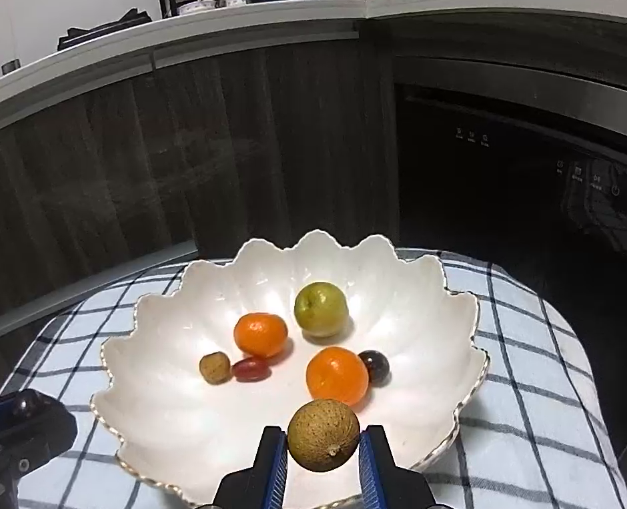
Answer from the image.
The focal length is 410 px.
**Question:** Can you tell how far the spot at (464, 367) is from the camera, in mm? Just the number.
**Answer:** 249

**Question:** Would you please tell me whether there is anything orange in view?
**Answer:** Yes, there is.

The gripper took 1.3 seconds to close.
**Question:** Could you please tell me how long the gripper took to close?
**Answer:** 1.3 seconds

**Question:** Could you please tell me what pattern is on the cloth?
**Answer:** The cloth has a checked pattern of dark lines on a pale background.

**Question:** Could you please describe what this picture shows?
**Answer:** A gripper holds a round brown fruit over a white scalloped bowl containing several small fruits, set on a cloth-covered surface in front of dark cabinets.

**Question:** Answer this for the image: the brown longan at pixel (322, 434) closer to the camera than the spot at (233, 178)? (Y/N)
**Answer:** Y

